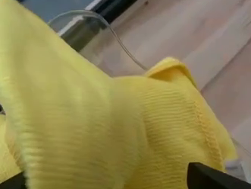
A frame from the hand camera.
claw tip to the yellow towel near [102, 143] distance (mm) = 21
